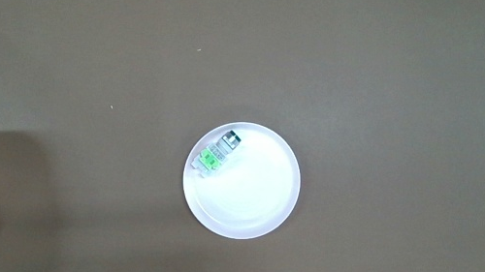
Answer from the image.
the plate at [242, 202] width (real) ... 18.5cm.
camera depth of the plate at [242, 202] ... 60.9cm.
